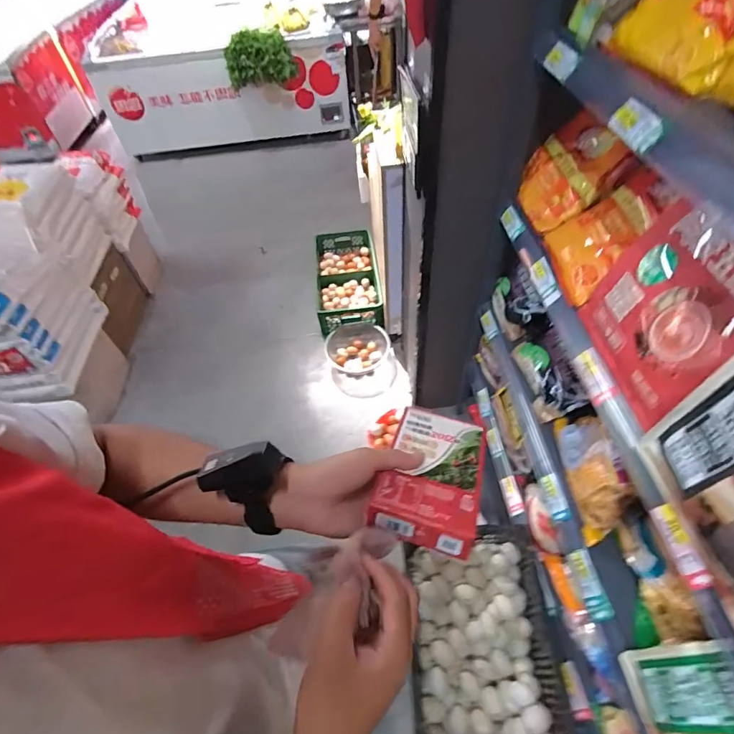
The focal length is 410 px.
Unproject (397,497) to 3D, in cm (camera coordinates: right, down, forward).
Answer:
(2.9, 12.1, 38.7)

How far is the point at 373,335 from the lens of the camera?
1.89 meters

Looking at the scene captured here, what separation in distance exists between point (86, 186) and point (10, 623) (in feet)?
7.76

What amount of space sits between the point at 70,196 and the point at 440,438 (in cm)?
188.4

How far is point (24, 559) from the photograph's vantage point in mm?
218

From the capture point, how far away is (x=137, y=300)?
2.14 metres

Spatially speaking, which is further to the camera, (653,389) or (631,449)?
(631,449)

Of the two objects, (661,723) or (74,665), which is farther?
(661,723)

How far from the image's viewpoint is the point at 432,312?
173.8 cm

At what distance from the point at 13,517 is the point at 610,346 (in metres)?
0.71

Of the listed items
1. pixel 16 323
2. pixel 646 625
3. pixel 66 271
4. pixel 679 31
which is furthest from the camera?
pixel 66 271

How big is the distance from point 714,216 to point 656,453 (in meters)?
0.30

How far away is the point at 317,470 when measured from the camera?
1.284 feet

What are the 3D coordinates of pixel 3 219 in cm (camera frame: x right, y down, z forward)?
(-122.4, -50.0, 135.7)

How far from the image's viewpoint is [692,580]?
1.656 feet

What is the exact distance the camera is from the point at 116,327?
2.01 meters

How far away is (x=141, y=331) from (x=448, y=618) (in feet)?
6.36

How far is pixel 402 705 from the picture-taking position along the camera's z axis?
47.89 inches

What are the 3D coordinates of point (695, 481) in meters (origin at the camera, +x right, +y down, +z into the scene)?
(0.374, 0.130, 0.479)

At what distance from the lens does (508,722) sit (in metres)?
0.89

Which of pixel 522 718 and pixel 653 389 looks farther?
pixel 522 718

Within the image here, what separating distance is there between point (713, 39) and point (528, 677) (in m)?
1.16

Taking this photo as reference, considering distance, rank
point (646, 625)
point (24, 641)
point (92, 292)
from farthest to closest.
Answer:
point (92, 292), point (646, 625), point (24, 641)
